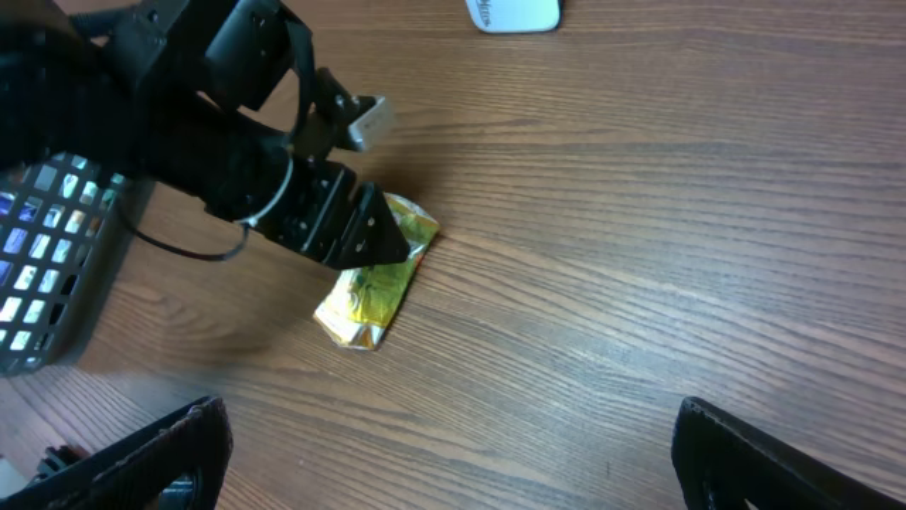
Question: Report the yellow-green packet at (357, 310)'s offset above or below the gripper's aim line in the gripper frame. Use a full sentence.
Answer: For the arm to point straight at the yellow-green packet at (357, 310), its up/down shift in the gripper's frame is 0.134 metres down.

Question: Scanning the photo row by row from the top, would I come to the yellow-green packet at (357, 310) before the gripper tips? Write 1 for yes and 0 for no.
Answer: 1.

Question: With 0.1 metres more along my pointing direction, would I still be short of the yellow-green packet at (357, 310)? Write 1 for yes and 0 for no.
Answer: 1

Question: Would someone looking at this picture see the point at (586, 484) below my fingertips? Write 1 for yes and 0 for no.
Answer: 1.

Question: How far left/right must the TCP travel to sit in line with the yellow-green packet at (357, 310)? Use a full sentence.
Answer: Measured sideways from the fingers, the position of the yellow-green packet at (357, 310) is 0.079 metres to the left.

